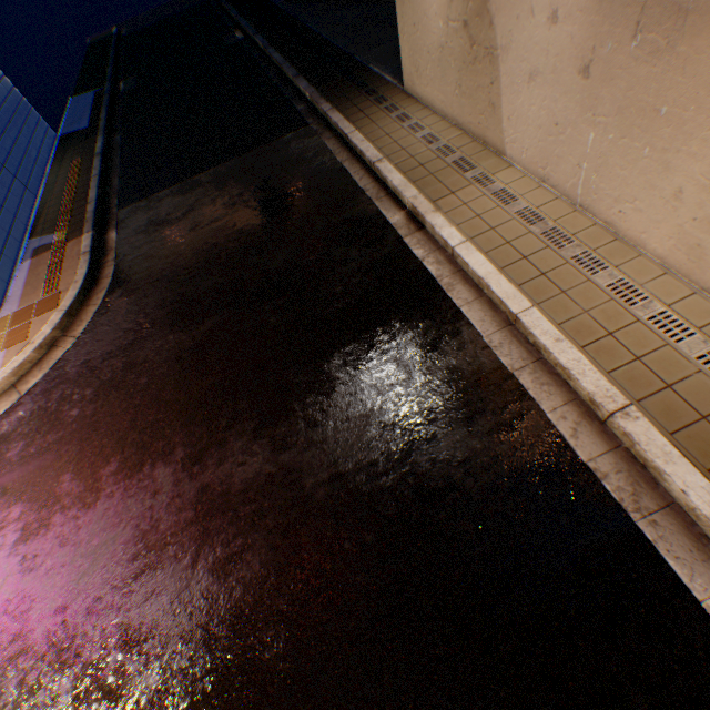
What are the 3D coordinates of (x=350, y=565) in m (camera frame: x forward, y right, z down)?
(3.26, -0.05, 1.93)

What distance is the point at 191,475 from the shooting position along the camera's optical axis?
13.5ft

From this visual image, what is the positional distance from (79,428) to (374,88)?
8.90 metres

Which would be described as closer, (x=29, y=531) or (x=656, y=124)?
(x=656, y=124)

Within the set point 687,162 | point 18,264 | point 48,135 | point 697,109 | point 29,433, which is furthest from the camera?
point 48,135

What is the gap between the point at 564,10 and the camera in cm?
373

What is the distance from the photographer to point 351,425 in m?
4.01

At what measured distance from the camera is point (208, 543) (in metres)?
3.67

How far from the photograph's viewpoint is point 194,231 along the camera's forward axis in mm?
6980

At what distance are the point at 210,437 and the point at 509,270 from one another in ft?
13.9

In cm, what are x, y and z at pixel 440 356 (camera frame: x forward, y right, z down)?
(422, 102, 2)

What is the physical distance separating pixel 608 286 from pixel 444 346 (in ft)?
6.24

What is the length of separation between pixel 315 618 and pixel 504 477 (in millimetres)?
2113

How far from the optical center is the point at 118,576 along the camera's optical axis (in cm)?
370

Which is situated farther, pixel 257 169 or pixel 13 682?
pixel 257 169

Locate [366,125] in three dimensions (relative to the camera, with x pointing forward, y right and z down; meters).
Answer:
(7.25, 0.24, -4.68)

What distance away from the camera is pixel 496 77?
504 centimetres

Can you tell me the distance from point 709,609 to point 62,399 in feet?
24.7

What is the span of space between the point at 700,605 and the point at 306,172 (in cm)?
802

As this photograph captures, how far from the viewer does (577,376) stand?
3.50 m

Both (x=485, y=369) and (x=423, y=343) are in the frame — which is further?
(x=423, y=343)

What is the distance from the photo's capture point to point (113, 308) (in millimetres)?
6215

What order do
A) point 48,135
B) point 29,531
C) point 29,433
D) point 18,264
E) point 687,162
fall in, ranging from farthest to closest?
1. point 48,135
2. point 18,264
3. point 29,433
4. point 29,531
5. point 687,162
